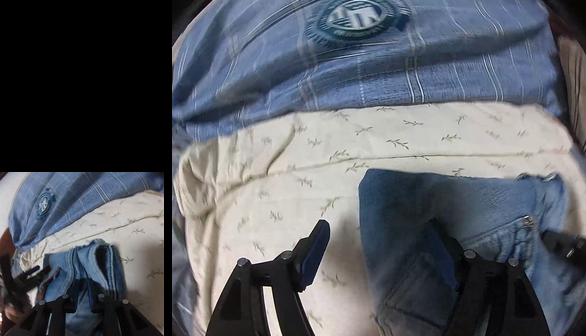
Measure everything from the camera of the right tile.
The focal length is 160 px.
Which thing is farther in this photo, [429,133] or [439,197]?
[429,133]

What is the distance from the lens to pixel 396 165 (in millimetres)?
181

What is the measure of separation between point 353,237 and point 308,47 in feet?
0.798

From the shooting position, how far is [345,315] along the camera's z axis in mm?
95

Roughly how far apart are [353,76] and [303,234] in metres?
0.213

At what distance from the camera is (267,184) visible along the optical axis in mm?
193

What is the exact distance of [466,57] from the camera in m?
0.202

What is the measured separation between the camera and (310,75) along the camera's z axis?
0.640 feet

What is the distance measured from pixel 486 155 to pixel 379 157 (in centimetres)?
13.7

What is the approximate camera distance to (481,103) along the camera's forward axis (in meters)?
0.224

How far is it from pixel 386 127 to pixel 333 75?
0.349ft

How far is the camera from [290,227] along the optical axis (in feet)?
0.503

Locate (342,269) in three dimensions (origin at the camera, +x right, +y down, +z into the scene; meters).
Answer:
(-0.033, 0.090, 0.122)

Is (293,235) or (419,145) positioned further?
(419,145)

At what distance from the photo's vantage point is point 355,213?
0.506ft

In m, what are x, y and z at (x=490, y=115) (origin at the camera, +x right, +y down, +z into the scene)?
(0.181, -0.089, 0.211)

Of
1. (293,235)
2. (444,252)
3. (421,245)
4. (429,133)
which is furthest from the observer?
(429,133)

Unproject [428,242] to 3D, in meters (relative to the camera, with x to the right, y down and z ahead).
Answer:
(0.033, 0.049, 0.097)

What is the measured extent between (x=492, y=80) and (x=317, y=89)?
0.295m

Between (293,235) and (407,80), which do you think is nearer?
(293,235)

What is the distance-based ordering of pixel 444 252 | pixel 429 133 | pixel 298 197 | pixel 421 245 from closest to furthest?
pixel 444 252
pixel 421 245
pixel 298 197
pixel 429 133

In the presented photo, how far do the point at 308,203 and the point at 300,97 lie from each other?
0.160 meters

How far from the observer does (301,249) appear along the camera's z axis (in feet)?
0.246
